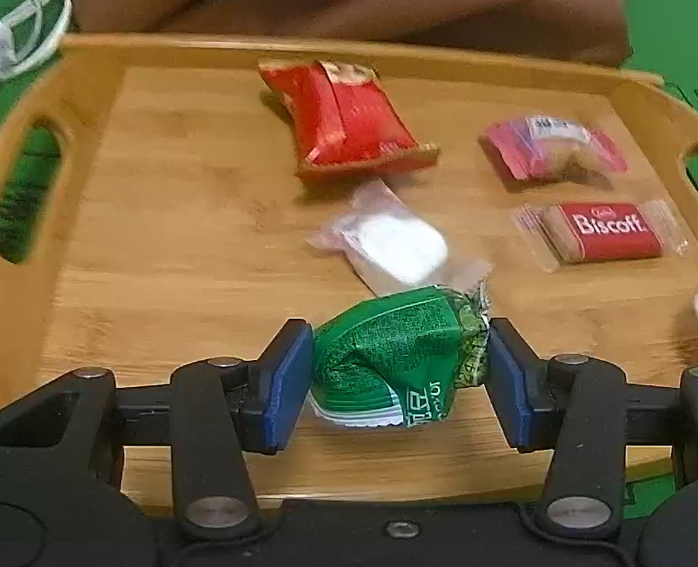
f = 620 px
[request] From the camera, how far is the green packet seen at (398, 366)? Tell me briefly.
[reply] That's 14.8 centimetres.
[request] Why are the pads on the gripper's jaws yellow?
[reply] They aren't yellow; they're blue.
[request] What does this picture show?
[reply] A gripper holds a wrapped item above a wooden tray with several other small packaged items on it.
[request] From the camera's viewpoint, is the spot at pixel (240, 176) closer in than the spot at pixel (108, 415)? Return a boolean.
[reply] False
[request] Which is nearer to the camera, would you say: the spot at pixel (78, 389) or the wooden tray seen at (175, 193)? Tell me briefly.
[reply] the spot at pixel (78, 389)
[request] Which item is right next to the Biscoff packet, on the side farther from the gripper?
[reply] A pink wrapped packet
[request] Say whether the spot at pixel (645, 295) sits closer to the lens than the spot at pixel (544, 73) does. Return a boolean.
[reply] True
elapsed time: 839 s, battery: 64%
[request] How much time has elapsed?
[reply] The elapsed time is 839 s.
